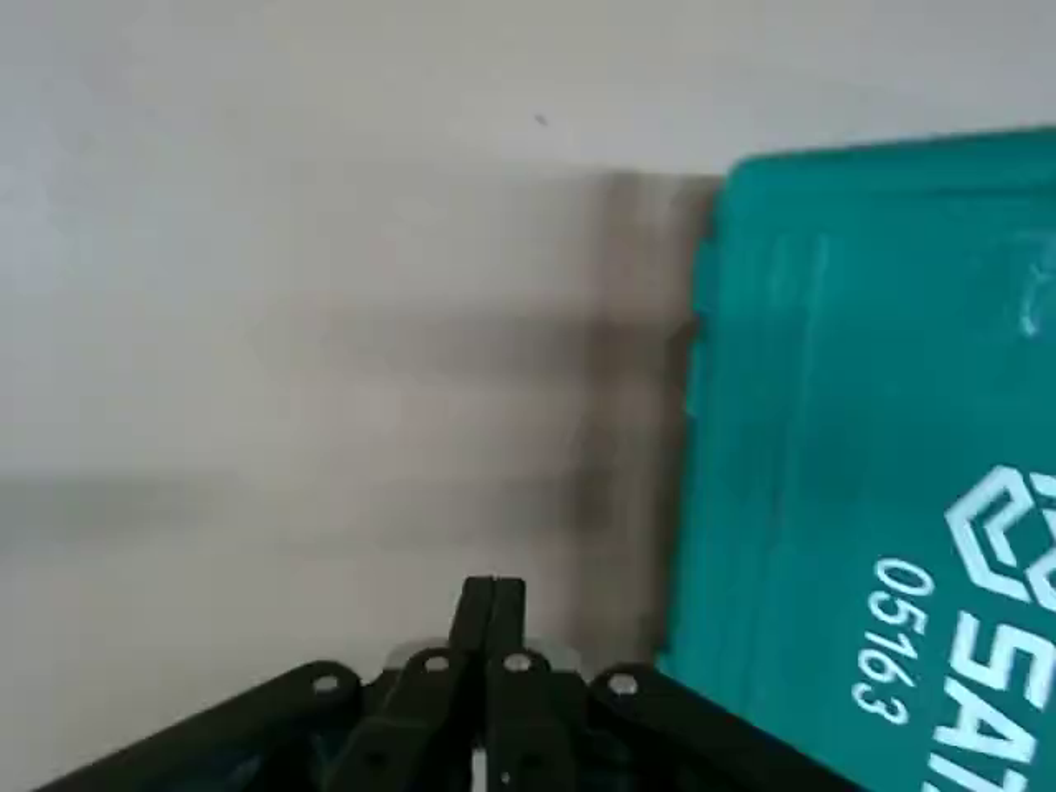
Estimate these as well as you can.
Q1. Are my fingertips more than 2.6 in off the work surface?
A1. yes

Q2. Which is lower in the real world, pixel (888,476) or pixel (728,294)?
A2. The one that's lower is pixel (728,294).

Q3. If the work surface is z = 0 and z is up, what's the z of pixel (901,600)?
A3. Measured up from the work surface, pixel (901,600) is at 5.8 in.

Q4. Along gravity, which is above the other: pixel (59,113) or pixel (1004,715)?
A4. The one that's higher is pixel (1004,715).

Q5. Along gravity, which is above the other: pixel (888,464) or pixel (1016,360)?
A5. Of pixel (888,464) and pixel (1016,360), pixel (1016,360) is higher.

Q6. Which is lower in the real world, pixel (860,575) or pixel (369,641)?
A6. Of pixel (860,575) and pixel (369,641), pixel (369,641) is lower.

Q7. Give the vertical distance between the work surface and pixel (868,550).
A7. Measured up from the work surface, pixel (868,550) is at 5.3 in.

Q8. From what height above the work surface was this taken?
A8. The lens's height over the work surface is 11.1 in.

